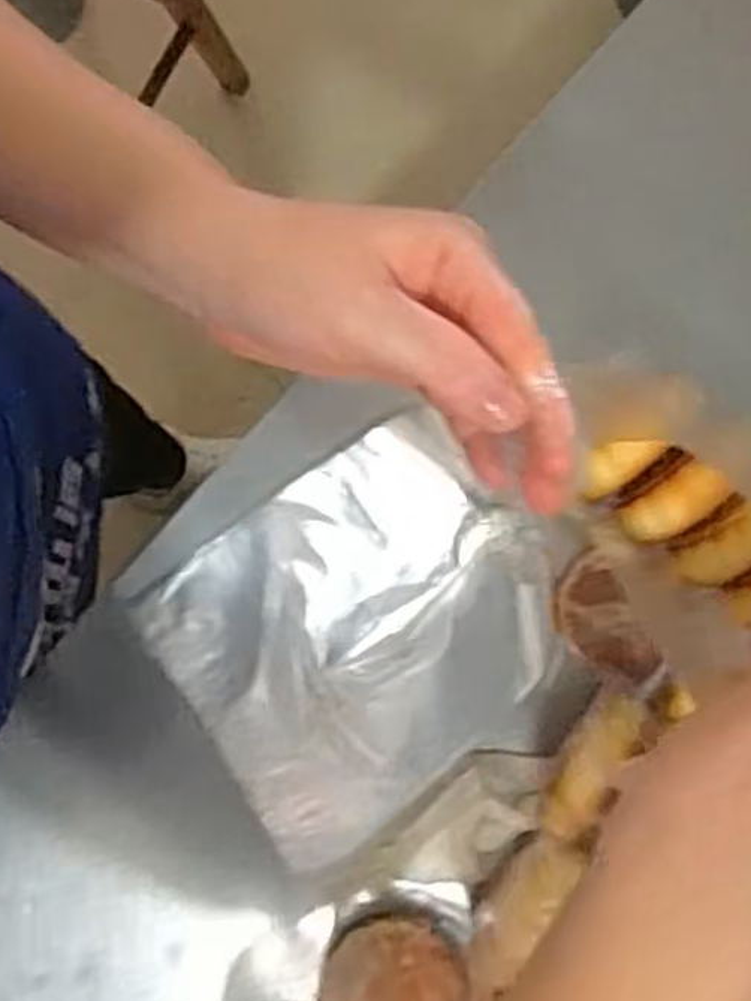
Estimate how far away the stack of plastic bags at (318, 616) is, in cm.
57.1
